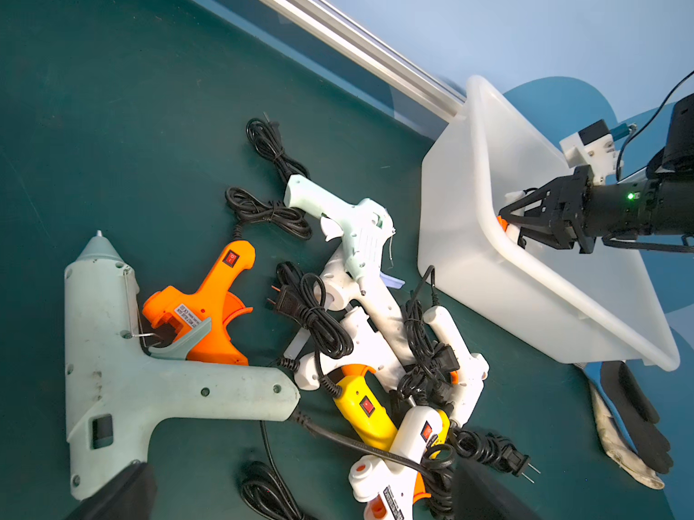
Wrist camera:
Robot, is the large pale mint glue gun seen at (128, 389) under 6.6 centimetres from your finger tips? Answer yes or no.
no
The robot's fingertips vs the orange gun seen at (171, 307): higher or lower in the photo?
lower
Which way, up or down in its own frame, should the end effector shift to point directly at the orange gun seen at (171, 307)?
down
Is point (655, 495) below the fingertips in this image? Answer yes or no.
yes
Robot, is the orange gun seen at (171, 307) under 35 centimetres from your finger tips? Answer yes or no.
yes
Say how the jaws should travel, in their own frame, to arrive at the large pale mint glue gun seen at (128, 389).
10.6 centimetres to the left, 4.5 centimetres down, 7.4 centimetres forward
